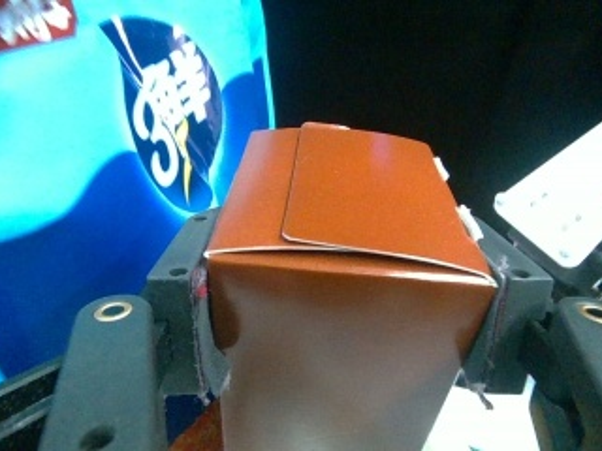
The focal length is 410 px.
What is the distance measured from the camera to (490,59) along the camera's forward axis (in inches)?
32.90

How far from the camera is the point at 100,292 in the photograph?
9.6cm

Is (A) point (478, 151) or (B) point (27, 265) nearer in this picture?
(B) point (27, 265)

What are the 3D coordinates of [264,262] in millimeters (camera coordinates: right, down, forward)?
(-6, 6, 71)

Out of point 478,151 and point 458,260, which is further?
point 478,151

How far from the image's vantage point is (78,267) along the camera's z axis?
0.292ft

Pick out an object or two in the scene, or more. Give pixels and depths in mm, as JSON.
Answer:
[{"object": "brown carton", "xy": [354, 282], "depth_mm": 72}]

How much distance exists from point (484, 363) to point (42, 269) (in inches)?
3.51

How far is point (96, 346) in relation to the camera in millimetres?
59

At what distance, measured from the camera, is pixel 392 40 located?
2.813 ft

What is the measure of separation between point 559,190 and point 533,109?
0.784 meters

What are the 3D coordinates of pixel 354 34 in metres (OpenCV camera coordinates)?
(0.113, -0.406, 0.869)

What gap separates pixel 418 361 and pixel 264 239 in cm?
4.0

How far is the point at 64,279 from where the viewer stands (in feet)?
0.282

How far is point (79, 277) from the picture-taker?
90mm

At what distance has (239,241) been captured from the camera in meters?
0.075
